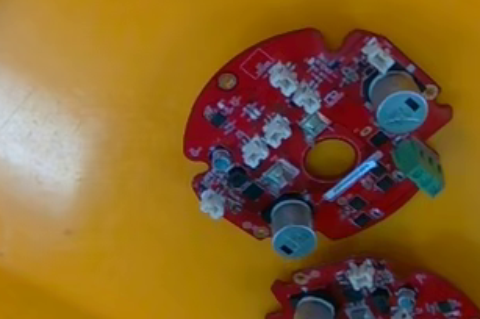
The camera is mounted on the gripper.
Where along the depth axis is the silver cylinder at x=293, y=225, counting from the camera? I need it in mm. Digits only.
217
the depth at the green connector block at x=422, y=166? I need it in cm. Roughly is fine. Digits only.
21
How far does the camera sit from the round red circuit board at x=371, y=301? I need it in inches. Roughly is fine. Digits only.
10
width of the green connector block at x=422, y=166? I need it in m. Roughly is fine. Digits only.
0.02
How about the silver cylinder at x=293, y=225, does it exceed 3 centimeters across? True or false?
False.
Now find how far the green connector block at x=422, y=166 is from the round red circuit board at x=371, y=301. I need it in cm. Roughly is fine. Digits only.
7
